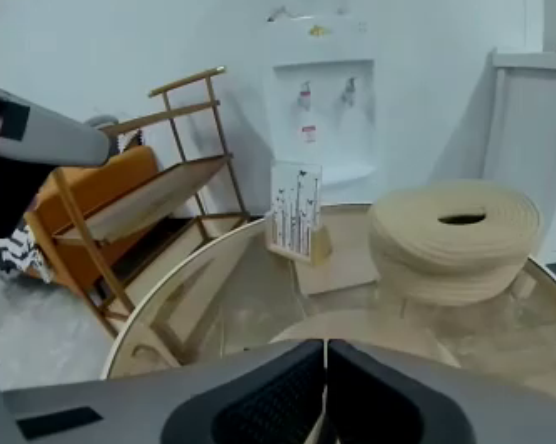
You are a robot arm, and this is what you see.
Tell me which of the surface at (x=536, y=202) and the surface at (x=458, y=249) is more distant from the lens. Tell me briefly. The surface at (x=536, y=202), by depth.
How far does the small card stand @ (x=294, y=212) lie from the point of view of this shot? Tell me briefly. Close to 36.6 cm.
Depth estimate for the broad tan roll @ (x=458, y=236), please. Tell me briefly. Around 21.4 cm.
Compute the depth difference, the surface at (x=137, y=169) minus the surface at (x=498, y=87). Answer in a sentence. The surface at (x=137, y=169) is farther by 52.8 cm.
Please estimate how far the surface at (x=239, y=164) lies from the small card stand @ (x=294, y=212). Tell me briefly. approx 86.4 cm
Please report the distance between the lens and the surface at (x=239, y=164). Answer in a sentence. It's about 116.7 cm away.
